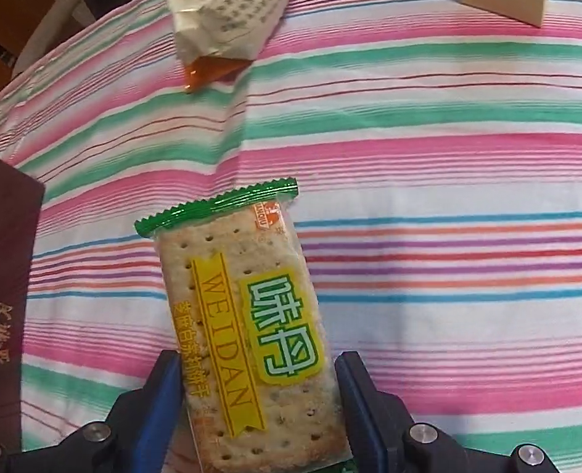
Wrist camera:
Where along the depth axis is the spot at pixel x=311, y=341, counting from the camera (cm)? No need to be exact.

11

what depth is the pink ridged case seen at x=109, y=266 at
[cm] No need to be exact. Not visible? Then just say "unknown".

unknown

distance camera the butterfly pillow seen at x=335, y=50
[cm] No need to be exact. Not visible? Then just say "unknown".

unknown

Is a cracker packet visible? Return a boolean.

True

